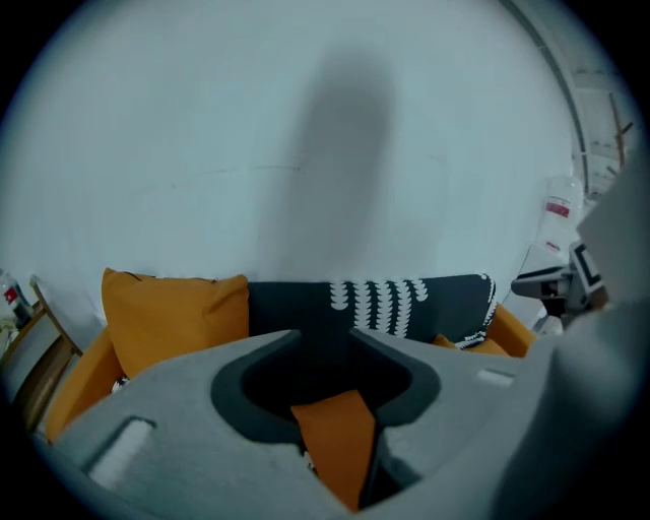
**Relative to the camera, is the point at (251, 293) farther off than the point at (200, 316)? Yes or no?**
Yes

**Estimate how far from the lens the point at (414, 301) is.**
41.2 cm

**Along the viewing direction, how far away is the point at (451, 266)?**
45.9 cm

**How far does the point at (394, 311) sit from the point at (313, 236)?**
31.1 cm

